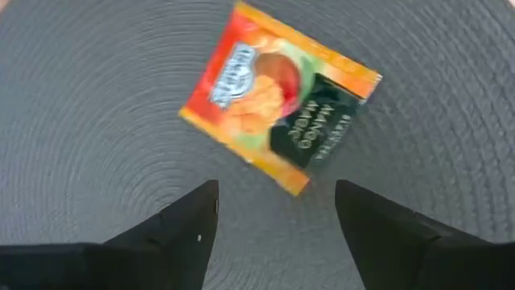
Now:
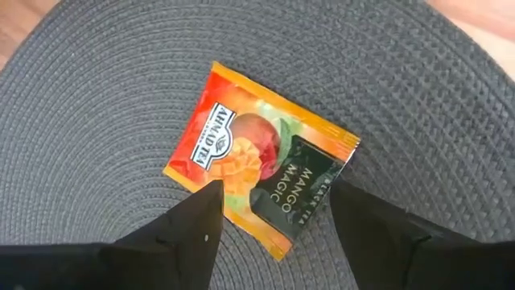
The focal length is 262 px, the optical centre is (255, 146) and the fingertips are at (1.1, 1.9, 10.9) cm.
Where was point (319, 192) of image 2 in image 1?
[338, 127]
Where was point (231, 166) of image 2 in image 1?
[251, 104]
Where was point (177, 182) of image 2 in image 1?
[193, 125]
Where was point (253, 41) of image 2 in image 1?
out of view
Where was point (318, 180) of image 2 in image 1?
[338, 116]
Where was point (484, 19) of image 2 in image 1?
out of view
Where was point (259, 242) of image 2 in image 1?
[276, 181]
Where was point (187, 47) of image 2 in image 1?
out of view
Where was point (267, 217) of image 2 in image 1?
[285, 154]
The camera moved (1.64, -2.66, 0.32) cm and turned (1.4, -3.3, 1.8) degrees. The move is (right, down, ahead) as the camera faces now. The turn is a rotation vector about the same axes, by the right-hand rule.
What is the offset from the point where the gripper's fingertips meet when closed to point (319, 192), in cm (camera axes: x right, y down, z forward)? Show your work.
Same point in image 1: (338, 127)
Lens distortion: small
Without the rotation = (338, 127) rotated by (-1.4, 3.3, -1.8) degrees = (354, 130)
Parallax in y = 130 − 192 = -62 px
Pixels from centre = 130 − 146 = -16 px
Depth = (focal length × move down − pixels from centre × move ahead) / parallax = (262 × (-2.66) − (-16) × 0.32) / (-62) = (-696.92 − (-5.12)) / (-62) = -691.8 / (-62) = 11.2 cm
Right of the camera = (x − centre x) × depth / focal length = (319 − 255) × 11.2 / 262 = 2.7 cm
Down from the camera = (y − centre y) × depth / focal length = (192 − 146) × 11.2 / 262 = 2.0 cm
Offset = (right, down, depth) − fingertips = (2.7, 2.0, 11.2) − (1.1, 1.9, 10.9) = (1.6, 0.1, 0.3) cm
Between the fingers? yes
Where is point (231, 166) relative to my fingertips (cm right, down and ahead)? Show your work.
Same point in image 1: (251, 104)
Lens distortion: small
Without the rotation = (251, 104) rotated by (-1.4, 3.3, -1.8) degrees = (265, 110)
Parallax in y = 110 − 166 = -56 px
Pixels from centre = 110 − 146 = -36 px
Depth = (focal length × move down − pixels from centre × move ahead) / parallax = (262 × (-2.66) − (-36) × 0.32) / (-56) = (-696.92 − (-11.52)) / (-56) = -685.4 / (-56) = 12.2 cm
Right of the camera = (x − centre x) × depth / focal length = (231 − 255) × 12.2 / 262 = -1.1 cm
Down from the camera = (y − centre y) × depth / focal length = (166 − 146) × 12.2 / 262 = 0.9 cm
Offset = (right, down, depth) − fingertips = (-1.1, 0.9, 12.2) − (1.1, 1.9, 10.9) = (-2.2, -1.0, 1.3) cm
Between the fingers? no
